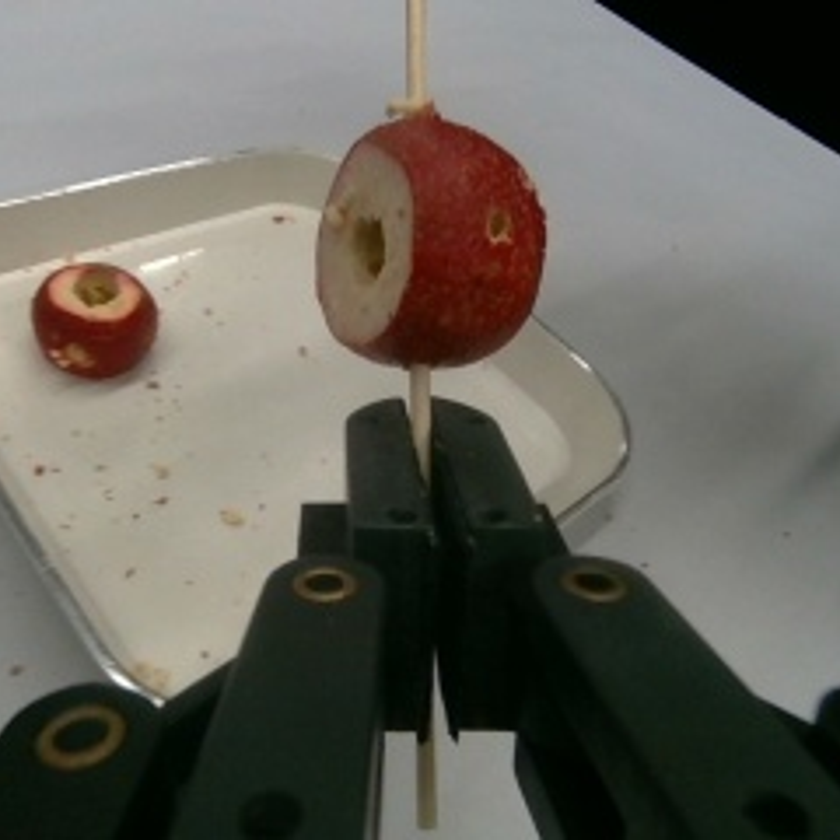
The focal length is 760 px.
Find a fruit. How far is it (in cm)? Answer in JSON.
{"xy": [432, 239], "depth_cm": 7.4}
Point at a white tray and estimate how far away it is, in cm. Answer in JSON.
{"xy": [152, 467], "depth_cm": 17.5}
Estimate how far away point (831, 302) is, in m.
0.312
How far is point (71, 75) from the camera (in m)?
0.281
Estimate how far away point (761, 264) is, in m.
0.320
